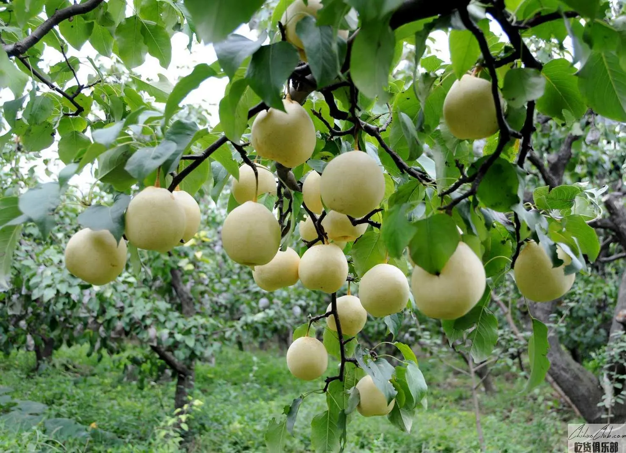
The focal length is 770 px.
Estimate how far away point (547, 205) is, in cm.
105.9
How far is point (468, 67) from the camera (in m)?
0.909
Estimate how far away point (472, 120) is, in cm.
89.6
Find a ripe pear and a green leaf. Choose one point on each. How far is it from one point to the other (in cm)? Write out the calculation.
Ripe pear: at (450, 286), depth ≈ 84.1 cm
Green leaf: at (372, 58), depth ≈ 80.0 cm
Difference in the image plane ≈ 25.5 cm
Depth difference = 84.1 - 80.0 = 4.1 cm
Total distance = √(difference in the image plane² + depth difference²) = √(25.5² + 4.1²) = 25.8 cm
